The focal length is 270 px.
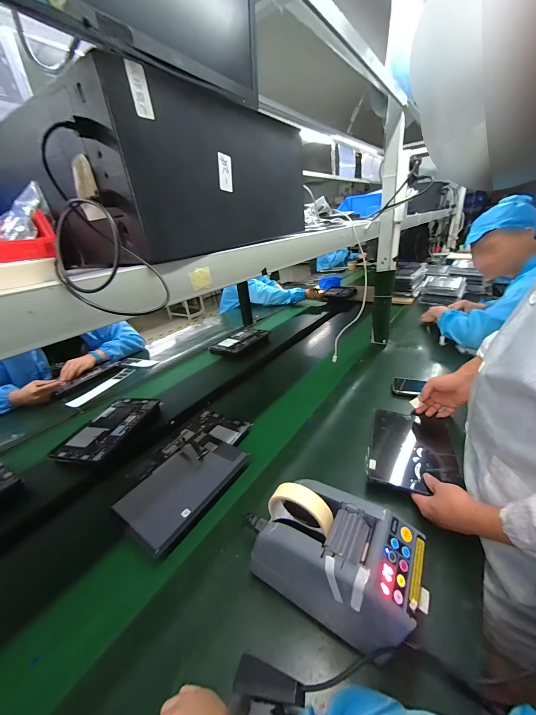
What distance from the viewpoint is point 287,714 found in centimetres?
27.6

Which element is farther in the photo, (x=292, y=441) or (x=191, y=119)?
(x=292, y=441)

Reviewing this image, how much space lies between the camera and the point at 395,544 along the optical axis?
13.00 inches

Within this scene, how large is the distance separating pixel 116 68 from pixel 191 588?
63.2cm

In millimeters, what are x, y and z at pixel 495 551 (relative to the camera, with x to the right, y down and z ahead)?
(339, 290, 408)

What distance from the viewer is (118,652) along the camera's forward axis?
353mm

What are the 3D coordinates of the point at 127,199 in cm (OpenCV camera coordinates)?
(-14.3, -16.1, 27.8)

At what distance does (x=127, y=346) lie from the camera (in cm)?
127.0

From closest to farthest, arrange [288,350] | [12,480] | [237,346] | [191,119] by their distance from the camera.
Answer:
[191,119] → [12,480] → [237,346] → [288,350]

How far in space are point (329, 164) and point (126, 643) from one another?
7.966 feet

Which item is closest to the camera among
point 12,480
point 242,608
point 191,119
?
point 191,119

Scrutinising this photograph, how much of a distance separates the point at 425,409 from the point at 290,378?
0.810 meters

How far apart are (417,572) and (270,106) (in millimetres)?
853

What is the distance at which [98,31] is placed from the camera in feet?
1.064

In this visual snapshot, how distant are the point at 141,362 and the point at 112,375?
4.83 inches

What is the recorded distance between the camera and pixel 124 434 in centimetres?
72.3

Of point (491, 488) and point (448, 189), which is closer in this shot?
point (491, 488)

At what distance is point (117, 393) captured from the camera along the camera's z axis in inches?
40.63

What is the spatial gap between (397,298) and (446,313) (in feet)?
1.833

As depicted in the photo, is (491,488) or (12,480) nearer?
(491,488)

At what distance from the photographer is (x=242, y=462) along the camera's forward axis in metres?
0.589

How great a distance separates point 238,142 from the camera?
37.7cm

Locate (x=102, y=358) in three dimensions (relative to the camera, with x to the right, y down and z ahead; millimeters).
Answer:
(-730, 3, 1201)
